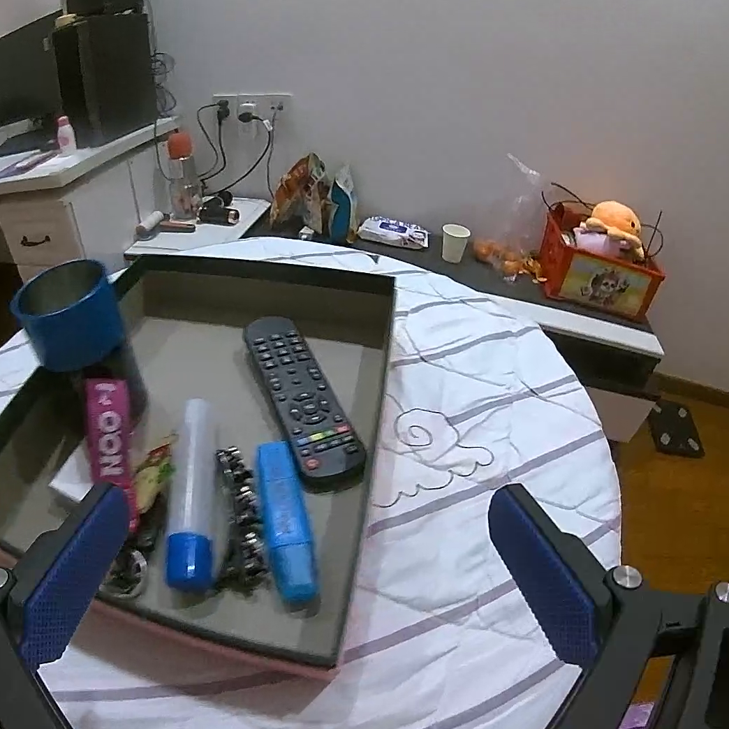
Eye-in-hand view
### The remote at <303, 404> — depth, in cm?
roughly 26.8 cm

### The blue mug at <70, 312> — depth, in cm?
roughly 19.8 cm

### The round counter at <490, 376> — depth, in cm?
roughly 32.0 cm

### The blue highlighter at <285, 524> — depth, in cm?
roughly 20.7 cm

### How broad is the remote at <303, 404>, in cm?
roughly 4.1 cm

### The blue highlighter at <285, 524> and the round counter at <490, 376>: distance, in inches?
roughly 8.1 in

